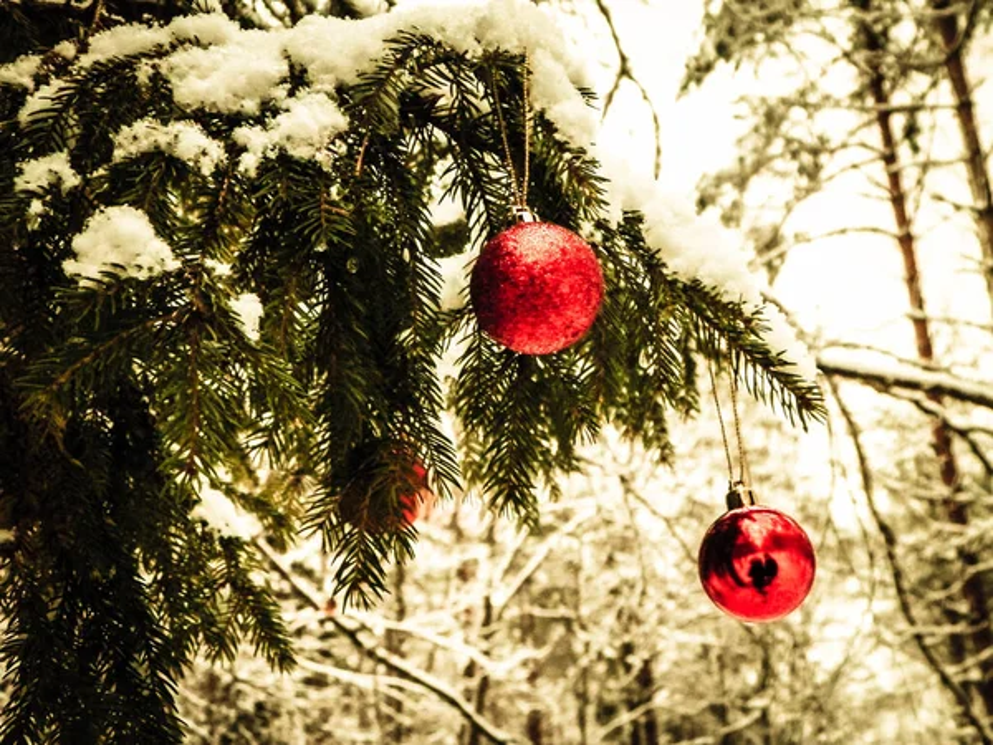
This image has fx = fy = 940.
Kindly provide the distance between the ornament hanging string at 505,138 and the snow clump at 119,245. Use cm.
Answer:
18.6 cm.
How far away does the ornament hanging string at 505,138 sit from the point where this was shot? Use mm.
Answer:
461 mm.
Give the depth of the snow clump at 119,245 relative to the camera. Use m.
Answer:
0.403 m.
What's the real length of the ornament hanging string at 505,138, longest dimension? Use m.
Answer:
0.081 m.
